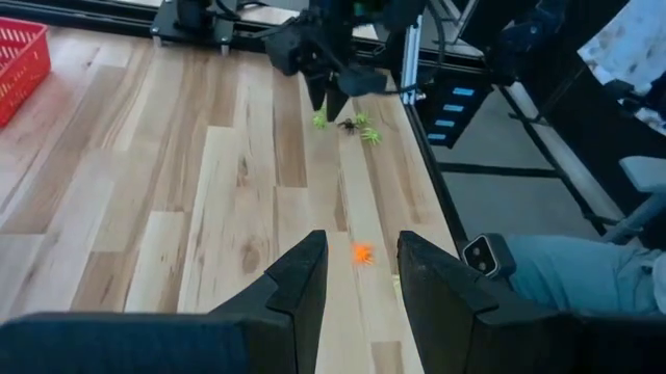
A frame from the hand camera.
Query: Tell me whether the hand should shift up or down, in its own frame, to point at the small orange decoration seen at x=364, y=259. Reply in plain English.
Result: Move down.
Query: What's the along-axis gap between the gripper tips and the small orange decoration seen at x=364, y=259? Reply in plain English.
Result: Approx. 9.4 inches.
